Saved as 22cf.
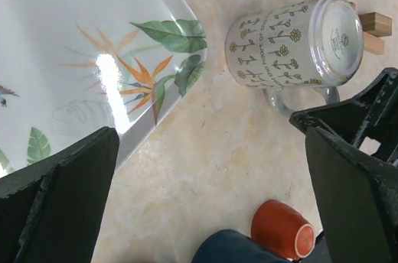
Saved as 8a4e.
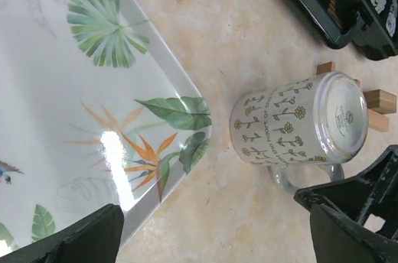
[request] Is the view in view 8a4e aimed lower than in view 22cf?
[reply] no
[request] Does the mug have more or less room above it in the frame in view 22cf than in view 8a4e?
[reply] less
